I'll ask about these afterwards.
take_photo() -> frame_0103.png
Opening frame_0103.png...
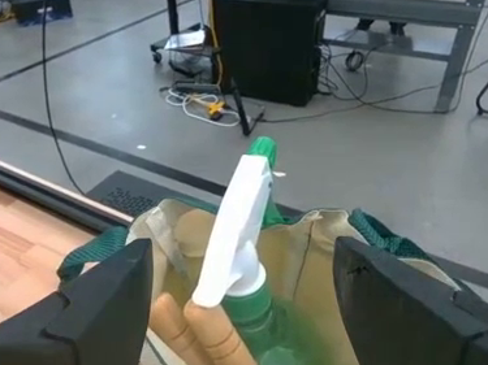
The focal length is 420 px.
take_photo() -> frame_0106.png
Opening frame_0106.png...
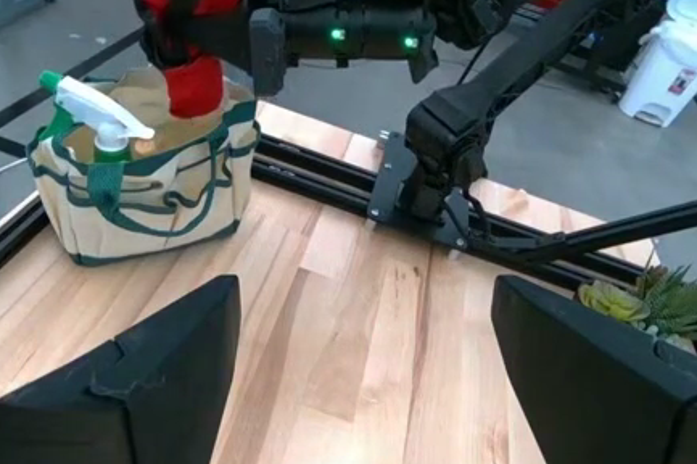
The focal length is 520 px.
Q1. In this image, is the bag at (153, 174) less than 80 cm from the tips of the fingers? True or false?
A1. true

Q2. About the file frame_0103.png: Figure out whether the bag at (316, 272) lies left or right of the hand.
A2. right

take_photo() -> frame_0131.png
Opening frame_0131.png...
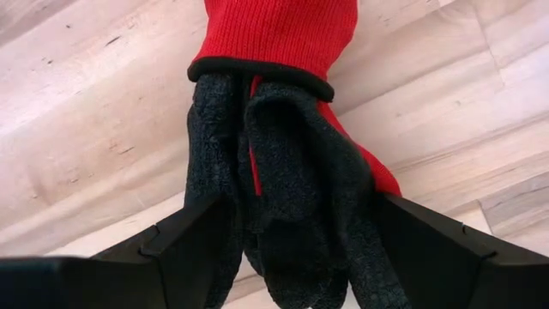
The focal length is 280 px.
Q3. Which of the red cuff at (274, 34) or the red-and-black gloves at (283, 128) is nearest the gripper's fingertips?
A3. red-and-black gloves

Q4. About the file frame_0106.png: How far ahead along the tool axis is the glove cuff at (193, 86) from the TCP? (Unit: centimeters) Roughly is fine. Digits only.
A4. 37

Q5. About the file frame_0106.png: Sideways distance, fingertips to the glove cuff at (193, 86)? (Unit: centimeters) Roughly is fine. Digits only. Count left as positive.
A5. 12

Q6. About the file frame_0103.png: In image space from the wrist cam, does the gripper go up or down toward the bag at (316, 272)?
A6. down

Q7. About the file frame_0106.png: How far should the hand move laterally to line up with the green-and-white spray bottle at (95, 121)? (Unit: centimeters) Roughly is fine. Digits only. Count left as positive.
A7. 20

